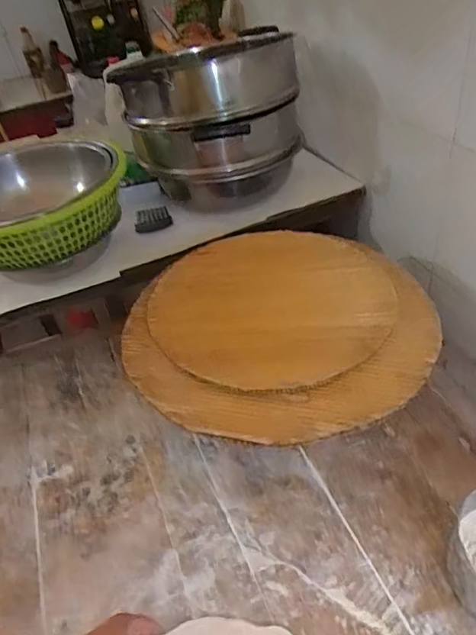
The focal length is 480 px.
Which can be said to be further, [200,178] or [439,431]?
[200,178]

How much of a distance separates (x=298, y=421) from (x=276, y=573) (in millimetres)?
192

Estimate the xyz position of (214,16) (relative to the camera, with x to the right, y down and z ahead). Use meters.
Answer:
(-0.056, -0.728, 1.160)

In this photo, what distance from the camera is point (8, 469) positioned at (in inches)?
29.63

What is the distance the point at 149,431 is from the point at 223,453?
0.130 metres

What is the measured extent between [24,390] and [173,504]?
39.2cm

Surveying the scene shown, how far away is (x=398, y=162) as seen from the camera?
91.6 centimetres

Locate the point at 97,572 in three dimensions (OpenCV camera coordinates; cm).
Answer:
(-18.0, 32.6, 61.4)

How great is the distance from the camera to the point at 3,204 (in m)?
0.909

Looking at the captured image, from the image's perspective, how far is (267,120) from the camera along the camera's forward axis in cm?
87.1

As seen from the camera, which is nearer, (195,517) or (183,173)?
(195,517)

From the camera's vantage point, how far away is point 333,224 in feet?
3.478

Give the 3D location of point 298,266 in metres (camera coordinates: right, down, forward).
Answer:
(0.101, -0.084, 0.797)

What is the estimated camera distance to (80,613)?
1.882 ft

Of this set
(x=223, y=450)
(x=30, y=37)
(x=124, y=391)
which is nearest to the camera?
(x=223, y=450)

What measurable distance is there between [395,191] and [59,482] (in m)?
0.818

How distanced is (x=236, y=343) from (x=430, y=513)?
34.2cm

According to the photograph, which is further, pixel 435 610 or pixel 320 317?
pixel 320 317

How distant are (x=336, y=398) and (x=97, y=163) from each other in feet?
2.175

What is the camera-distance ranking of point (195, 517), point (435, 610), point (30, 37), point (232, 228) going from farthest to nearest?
point (30, 37), point (232, 228), point (195, 517), point (435, 610)

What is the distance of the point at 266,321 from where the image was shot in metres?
0.681

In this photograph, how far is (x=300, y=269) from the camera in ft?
2.600

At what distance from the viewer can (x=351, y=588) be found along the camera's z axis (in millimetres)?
565
